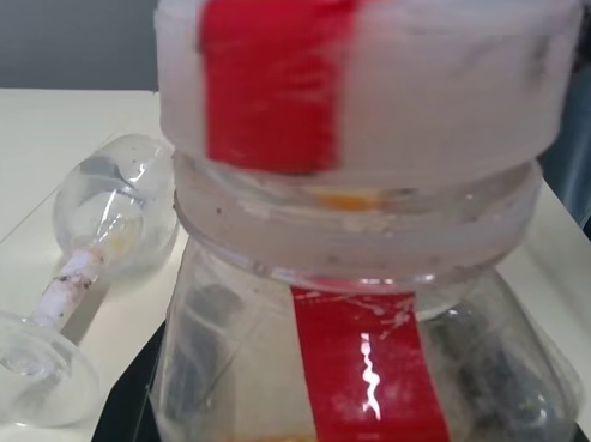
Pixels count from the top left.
foreground pick, the point at [567, 237] vs the point at [56, 279] = The point at [56, 279].
true distance the point at [565, 309] to the point at [567, 237] = 3.5 inches.
range the point at [89, 250] to the point at [20, 262] = 3.7 inches.
less depth (the point at [572, 337] vs the point at [14, 386]) = The point at [14, 386].
